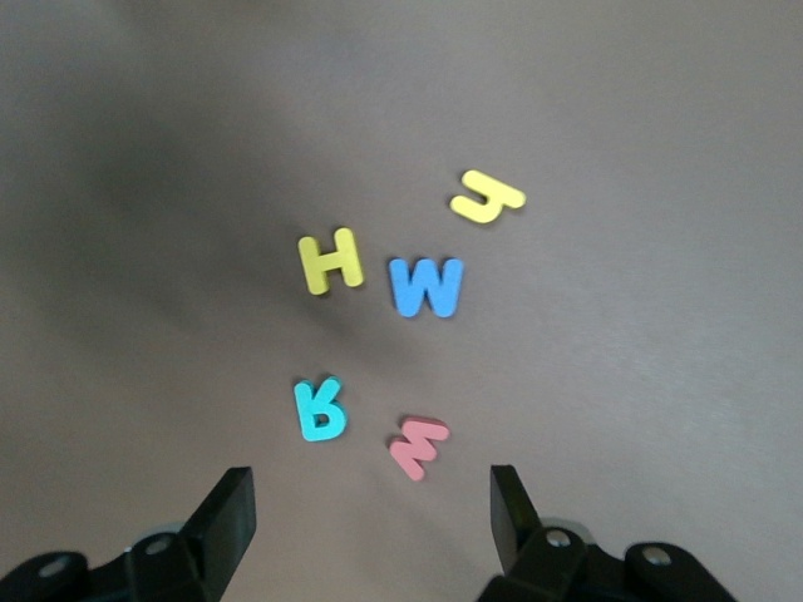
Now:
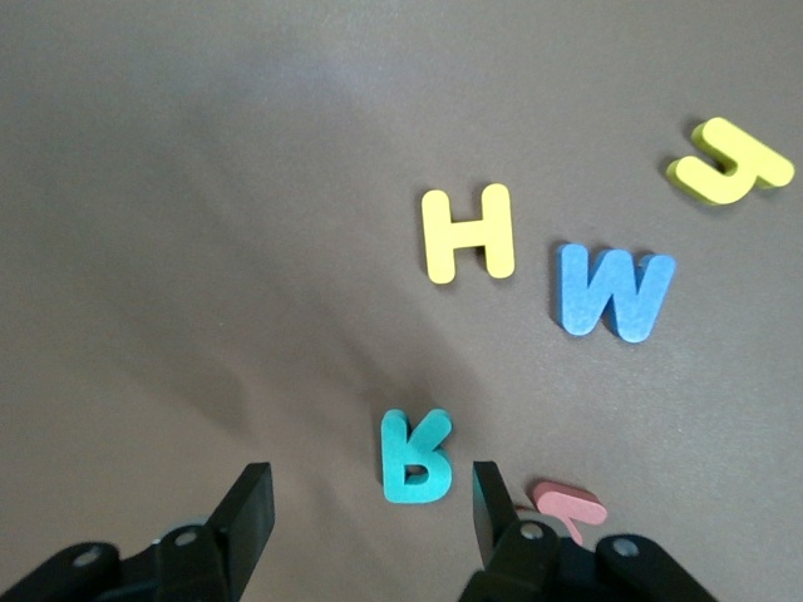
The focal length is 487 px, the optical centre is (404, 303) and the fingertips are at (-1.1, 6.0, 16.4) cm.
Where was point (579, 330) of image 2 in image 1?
[409, 313]
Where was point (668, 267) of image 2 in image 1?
[458, 266]
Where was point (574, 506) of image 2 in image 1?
[426, 429]
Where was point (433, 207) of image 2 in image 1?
[305, 247]
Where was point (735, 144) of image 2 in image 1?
[485, 186]
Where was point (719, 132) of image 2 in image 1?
[474, 179]
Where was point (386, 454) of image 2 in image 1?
[300, 408]
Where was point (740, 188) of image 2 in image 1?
[494, 212]
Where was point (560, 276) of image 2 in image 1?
[392, 280]
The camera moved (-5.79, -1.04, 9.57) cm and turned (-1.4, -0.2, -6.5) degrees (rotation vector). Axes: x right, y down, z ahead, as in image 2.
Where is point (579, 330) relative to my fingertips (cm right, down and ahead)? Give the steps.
Match in image 1: (409, 313)
Lens distortion: small
Without the rotation = (409, 313) rotated by (1.4, 0.2, 6.5) degrees = (410, 302)
Shift in x = 410 - 579 = -169 px
Pixels from centre = 410 - 404 = 6 px
Depth = (focal length * move right - pixels from centre * move ahead) / shift = (487 * (-5.79) - 6 * 9.57) / (-169) = (-2819.73 - 57.42) / (-169) = -2877.15 / (-169) = 17.0 cm
Right of the camera = (x - centre x) * depth / focal length = (579 - 404) * 17.0 / 487 = 6.1 cm
Down from the camera = (y - centre y) * depth / focal length = (330 - 303) * 17.0 / 487 = 0.9 cm
From the fingertips = (right, down, depth) - fingertips = (6.1, 0.9, 17.0) - (-1.1, 6.0, 16.4) = (7.2, -5.1, 0.6) cm
Between the fingers? no
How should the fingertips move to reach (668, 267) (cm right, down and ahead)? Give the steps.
Match in image 1: (458, 266)
Lens distortion: small
Without the rotation = (458, 266) rotated by (1.4, 0.2, 6.5) degrees = (464, 260)
Shift in x = 464 - 668 = -204 px
Pixels from centre = 464 - 404 = 60 px
Depth = (focal length * move right - pixels from centre * move ahead) / shift = (487 * (-5.79) - 60 * 9.57) / (-204) = (-2819.73 - 574.2) / (-204) = -3393.93 / (-204) = 16.6 cm
Right of the camera = (x - centre x) * depth / focal length = (668 - 404) * 16.6 / 487 = 9.0 cm
Down from the camera = (y - centre y) * depth / focal length = (267 - 303) * 16.6 / 487 = -1.2 cm
From the fingertips = (right, down, depth) - fingertips = (9.0, -1.2, 16.6) - (-1.1, 6.0, 16.4) = (10.1, -7.2, 0.2) cm
Between the fingers? no
